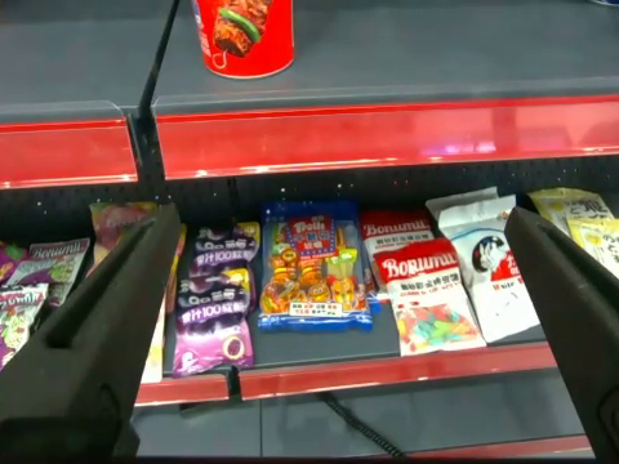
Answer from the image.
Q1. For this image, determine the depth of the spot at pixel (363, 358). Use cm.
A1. roughly 57.8 cm

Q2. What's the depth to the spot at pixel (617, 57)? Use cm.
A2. roughly 33.4 cm

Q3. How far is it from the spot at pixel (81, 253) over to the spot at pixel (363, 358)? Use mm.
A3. roughly 482 mm

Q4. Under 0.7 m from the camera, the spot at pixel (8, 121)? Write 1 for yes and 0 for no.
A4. 1

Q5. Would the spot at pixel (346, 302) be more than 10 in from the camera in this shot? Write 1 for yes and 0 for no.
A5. 1

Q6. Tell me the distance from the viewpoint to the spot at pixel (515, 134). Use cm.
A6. roughly 32.4 cm

